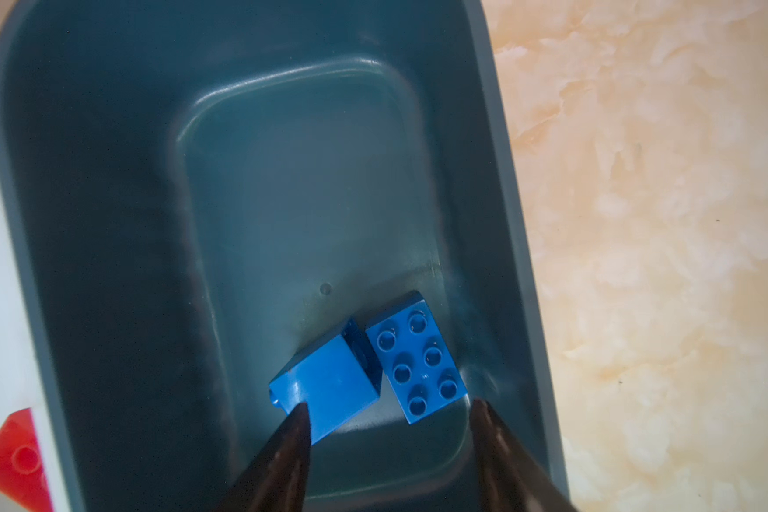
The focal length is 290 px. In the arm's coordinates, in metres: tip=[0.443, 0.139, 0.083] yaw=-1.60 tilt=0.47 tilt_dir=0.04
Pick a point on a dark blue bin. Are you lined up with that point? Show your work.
Dark blue bin: pixel (102, 228)
Spot straight below the gripper: (390, 364)
Error right in the image ≈ -0.116 m
Error up in the image ≈ 0.060 m
Image right, in the arm's axes = (cos(yaw), sin(yaw)) = (cos(-1.60), sin(-1.60)) = (-0.029, -1.000)
Image up, in the arm's axes = (-sin(yaw), cos(yaw)) = (1.000, -0.029)
Move = error right · image right + error up · image up = -0.116 · (-0.029, -1.000) + 0.060 · (1.000, -0.029) = (0.063, 0.114) m
New position = tip + move = (0.443, 0.139) + (0.063, 0.114) = (0.506, 0.253) m
Distance to move = √(0.063² + 0.114²) = 0.130 m
Lined up (within 0.02 m)? 0.130 ≥ 0.02, so no
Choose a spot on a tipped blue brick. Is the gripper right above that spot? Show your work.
Tipped blue brick: pixel (329, 386)
Spot straight below the gripper: (390, 364)
Error right in the image ≈ -0.026 m
Error up in the image ≈ -0.005 m
Image right, in the arm's axes = (cos(yaw), sin(yaw)) = (cos(-1.60), sin(-1.60)) = (-0.029, -1.000)
Image up, in the arm's axes = (-sin(yaw), cos(yaw)) = (1.000, -0.029)
Move = error right · image right + error up · image up = -0.026 · (-0.029, -1.000) + (-0.005) · (1.000, -0.029) = (-0.004, 0.026) m
New position = tip + move = (0.443, 0.139) + (-0.004, 0.026) = (0.439, 0.165) m
Distance to move = √((-0.004)² + 0.026²) = 0.026 m
Lined up (within 0.02 m)? 0.026 ≥ 0.02, so no
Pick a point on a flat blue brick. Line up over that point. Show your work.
Flat blue brick: pixel (416, 359)
Spot straight below the gripper: (390, 364)
Error right in the image ≈ 0.013 m
Error up in the image ≈ 0.002 m
Image right, in the arm's axes = (cos(yaw), sin(yaw)) = (cos(-1.60), sin(-1.60)) = (-0.029, -1.000)
Image up, in the arm's axes = (-sin(yaw), cos(yaw)) = (1.000, -0.029)
Move = error right · image right + error up · image up = 0.013 · (-0.029, -1.000) + 0.002 · (1.000, -0.029) = (0.002, -0.013) m
New position = tip + move = (0.443, 0.139) + (0.002, -0.013) = (0.445, 0.126) m
Distance to move = √(0.002² + (-0.013)²) = 0.013 m
Lined up already (within 0.02 m)? 0.013 < 0.02, so yes
